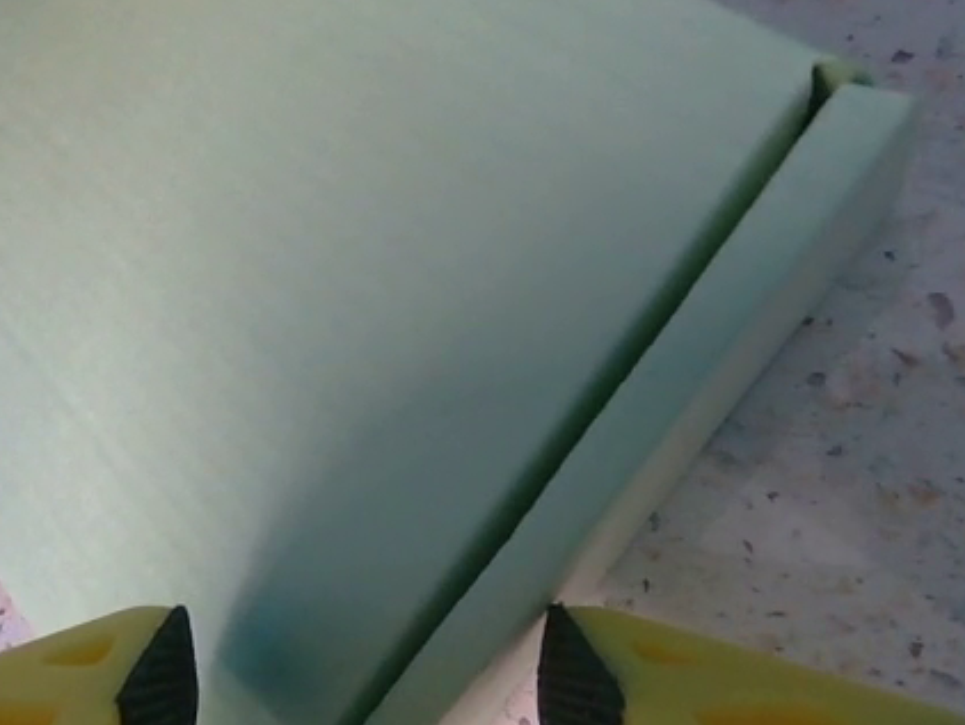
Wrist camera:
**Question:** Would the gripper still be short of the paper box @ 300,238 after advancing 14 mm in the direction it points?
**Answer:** yes

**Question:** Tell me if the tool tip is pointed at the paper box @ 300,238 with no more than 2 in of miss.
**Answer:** yes

